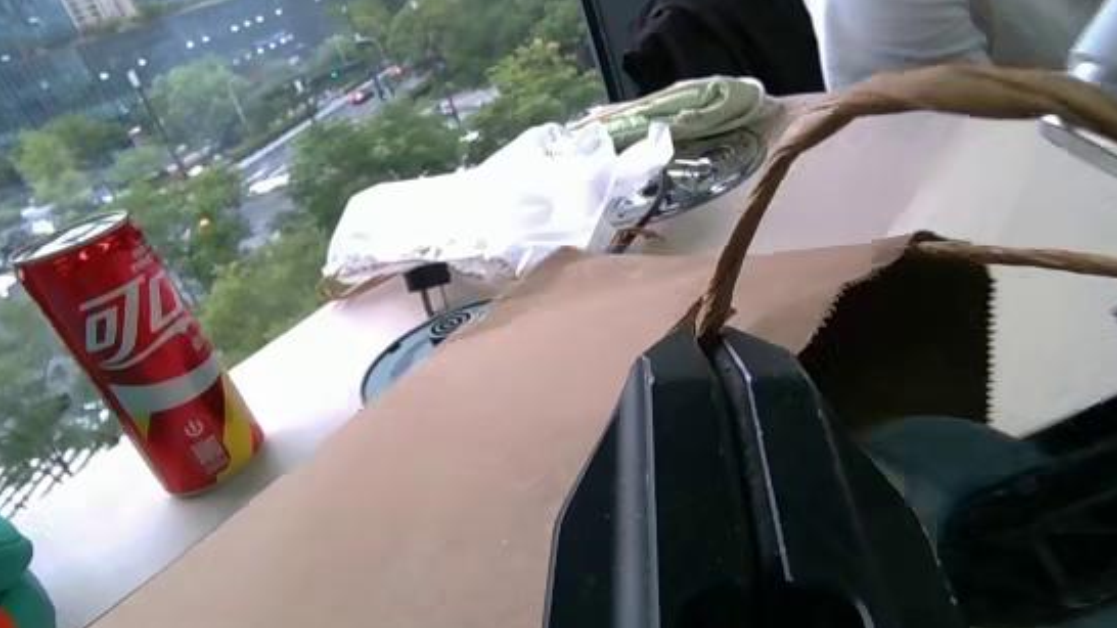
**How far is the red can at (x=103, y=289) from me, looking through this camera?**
396 millimetres

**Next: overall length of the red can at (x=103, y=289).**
155 millimetres

